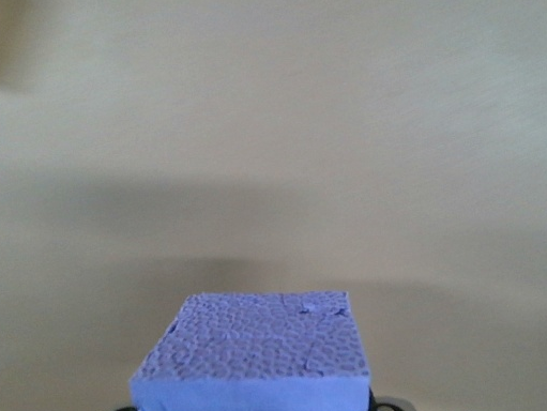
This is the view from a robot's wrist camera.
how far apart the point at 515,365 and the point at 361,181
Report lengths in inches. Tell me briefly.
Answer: The 3D distance between the point at 515,365 and the point at 361,181 comes to 5.9 in.
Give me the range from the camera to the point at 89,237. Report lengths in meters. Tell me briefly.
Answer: The distance from the camera to the point at 89,237 is 0.263 m.
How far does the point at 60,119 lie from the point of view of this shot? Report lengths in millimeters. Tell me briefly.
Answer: From the lens, the point at 60,119 is about 256 mm away.
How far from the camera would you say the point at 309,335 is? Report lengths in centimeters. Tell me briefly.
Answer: Along the camera's viewing axis, the point at 309,335 is 13.0 cm out.
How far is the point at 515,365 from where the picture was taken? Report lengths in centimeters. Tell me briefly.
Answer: The depth of the point at 515,365 is 24.3 cm.
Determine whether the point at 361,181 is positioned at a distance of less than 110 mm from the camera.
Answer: no
